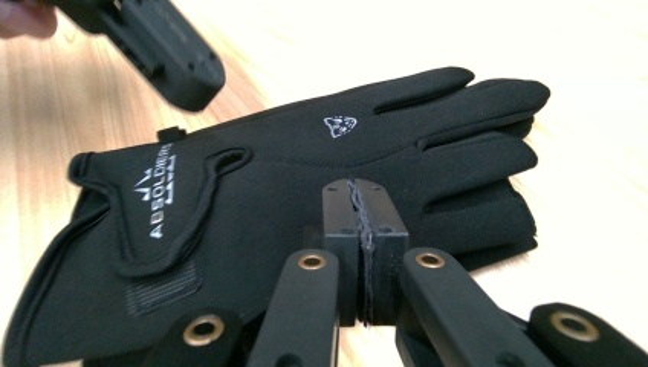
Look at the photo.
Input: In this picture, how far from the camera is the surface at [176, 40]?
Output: It's 119 mm away.
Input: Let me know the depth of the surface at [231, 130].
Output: 147 mm.
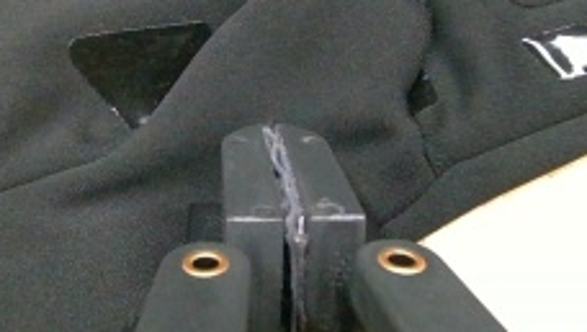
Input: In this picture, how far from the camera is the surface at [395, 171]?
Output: It's 127 mm away.
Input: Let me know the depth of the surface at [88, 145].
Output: 118 mm.
